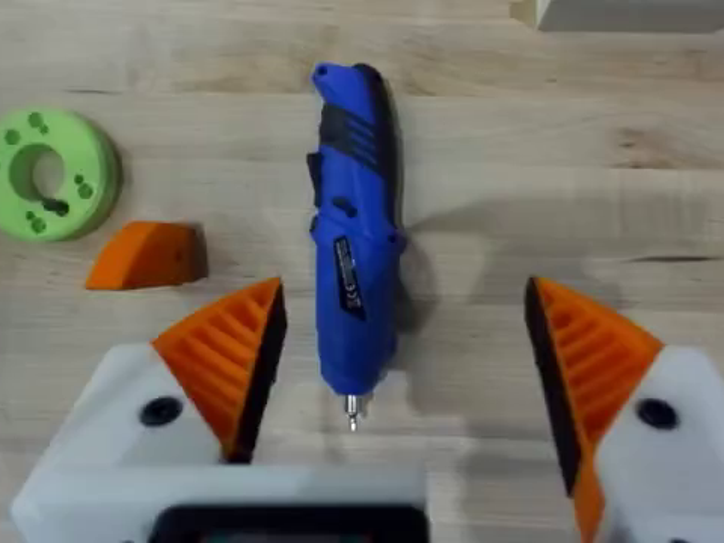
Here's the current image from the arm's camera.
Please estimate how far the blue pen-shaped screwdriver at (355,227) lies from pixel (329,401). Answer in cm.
Approximately 12.4 centimeters.
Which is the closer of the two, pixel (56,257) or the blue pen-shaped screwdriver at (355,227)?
The blue pen-shaped screwdriver at (355,227).
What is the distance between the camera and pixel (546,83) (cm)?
Approximately 35.3 centimeters.
